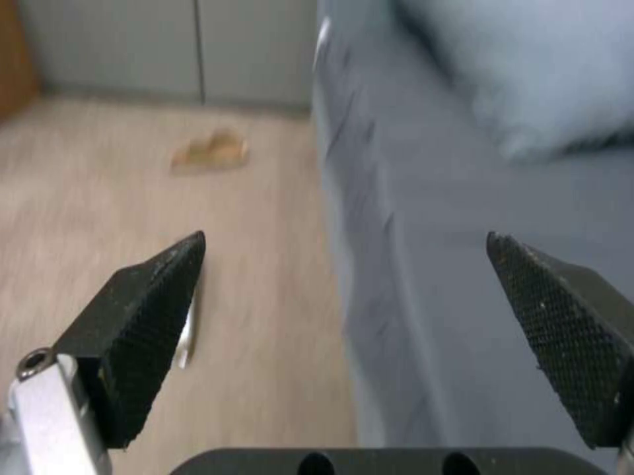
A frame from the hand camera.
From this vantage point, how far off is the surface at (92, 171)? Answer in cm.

92.4 centimetres.

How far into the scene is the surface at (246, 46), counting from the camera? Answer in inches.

48.5 inches.

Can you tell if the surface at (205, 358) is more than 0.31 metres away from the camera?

Yes.

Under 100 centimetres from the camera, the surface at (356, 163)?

Yes.

